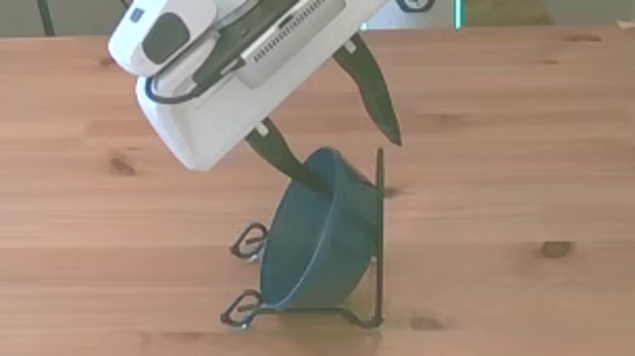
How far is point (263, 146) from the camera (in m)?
0.576
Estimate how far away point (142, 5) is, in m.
0.537
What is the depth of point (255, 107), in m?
0.560
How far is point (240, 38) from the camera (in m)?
0.549
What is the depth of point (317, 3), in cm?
56.5
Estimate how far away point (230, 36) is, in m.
0.543
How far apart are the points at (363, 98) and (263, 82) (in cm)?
9.4
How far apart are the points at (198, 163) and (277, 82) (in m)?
0.077
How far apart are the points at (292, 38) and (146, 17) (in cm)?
10.3
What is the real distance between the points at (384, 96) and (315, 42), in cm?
7.6
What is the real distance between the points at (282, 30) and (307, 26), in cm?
1.9
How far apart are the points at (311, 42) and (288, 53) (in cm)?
1.9
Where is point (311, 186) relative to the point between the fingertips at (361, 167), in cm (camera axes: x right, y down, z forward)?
-3.9, 1.1, -2.8
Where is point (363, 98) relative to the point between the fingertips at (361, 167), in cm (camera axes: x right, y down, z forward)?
0.1, -5.3, -0.8
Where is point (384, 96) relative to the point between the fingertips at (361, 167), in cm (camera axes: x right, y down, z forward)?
1.6, -5.4, -1.6
